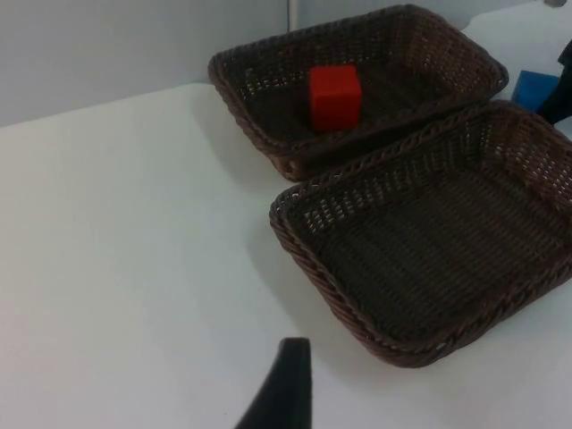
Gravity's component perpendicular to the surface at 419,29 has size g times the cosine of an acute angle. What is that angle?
roughly 58 deg
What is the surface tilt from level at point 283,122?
roughly 1 deg
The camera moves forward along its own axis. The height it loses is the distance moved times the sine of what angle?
roughly 48 deg
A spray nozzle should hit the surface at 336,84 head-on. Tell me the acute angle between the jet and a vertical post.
roughly 2 deg
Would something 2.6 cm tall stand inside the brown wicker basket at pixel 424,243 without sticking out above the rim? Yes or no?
yes
